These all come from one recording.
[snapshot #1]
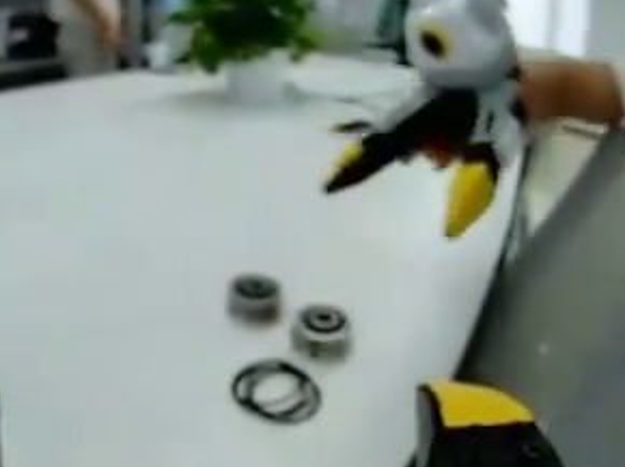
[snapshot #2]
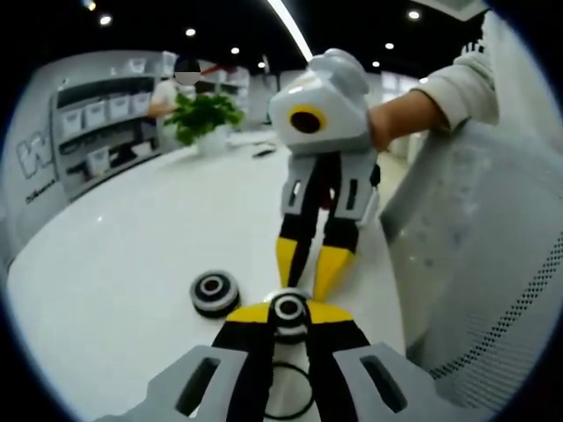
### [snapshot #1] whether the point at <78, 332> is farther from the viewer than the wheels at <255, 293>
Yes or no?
No

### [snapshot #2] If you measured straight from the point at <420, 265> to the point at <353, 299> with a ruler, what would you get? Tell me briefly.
Just about 0.106 m.

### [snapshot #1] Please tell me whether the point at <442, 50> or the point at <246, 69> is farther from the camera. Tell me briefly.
Farther: the point at <246, 69>

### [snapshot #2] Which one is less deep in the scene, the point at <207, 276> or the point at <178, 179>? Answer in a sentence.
The point at <207, 276> is closer to the camera.

